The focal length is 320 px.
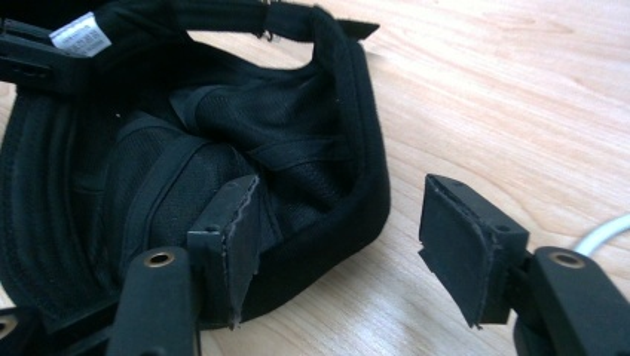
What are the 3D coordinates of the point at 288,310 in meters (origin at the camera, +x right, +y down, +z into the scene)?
(-0.011, 0.057, 0.138)

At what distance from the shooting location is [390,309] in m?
0.13

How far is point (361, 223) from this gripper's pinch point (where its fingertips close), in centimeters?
1.9

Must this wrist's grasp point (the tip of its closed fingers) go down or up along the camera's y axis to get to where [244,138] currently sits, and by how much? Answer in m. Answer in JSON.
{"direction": "up", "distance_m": 0.029}

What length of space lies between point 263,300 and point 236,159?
7.2 centimetres

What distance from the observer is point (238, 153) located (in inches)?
6.55

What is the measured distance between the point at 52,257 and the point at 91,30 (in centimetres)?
12.0

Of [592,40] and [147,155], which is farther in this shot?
[592,40]

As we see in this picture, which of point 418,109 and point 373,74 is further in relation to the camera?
point 373,74

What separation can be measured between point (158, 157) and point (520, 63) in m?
0.22

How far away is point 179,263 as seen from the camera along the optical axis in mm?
65

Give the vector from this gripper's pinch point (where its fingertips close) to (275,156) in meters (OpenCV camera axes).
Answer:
(-0.027, -0.019, 0.044)

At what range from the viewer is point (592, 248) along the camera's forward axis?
130 mm

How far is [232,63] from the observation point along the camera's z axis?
8.37 inches

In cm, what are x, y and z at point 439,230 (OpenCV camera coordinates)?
(3.6, 1.5, 9.2)

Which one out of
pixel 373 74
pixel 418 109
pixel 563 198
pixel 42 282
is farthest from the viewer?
pixel 373 74

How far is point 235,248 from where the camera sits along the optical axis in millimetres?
74

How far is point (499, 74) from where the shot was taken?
0.20m

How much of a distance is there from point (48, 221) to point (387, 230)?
0.517 feet

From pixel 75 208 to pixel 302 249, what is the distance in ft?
0.42

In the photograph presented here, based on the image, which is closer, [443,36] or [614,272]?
[614,272]

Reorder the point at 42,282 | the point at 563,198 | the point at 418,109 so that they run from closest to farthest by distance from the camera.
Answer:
1. the point at 42,282
2. the point at 563,198
3. the point at 418,109

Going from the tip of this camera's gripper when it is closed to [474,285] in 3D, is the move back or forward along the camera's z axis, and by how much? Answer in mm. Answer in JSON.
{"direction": "back", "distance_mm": 36}

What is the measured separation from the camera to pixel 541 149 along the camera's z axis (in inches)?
6.53

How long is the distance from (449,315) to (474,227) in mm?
70

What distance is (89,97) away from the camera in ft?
0.59

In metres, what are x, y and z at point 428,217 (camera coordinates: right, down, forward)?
(0.035, 0.012, 0.098)
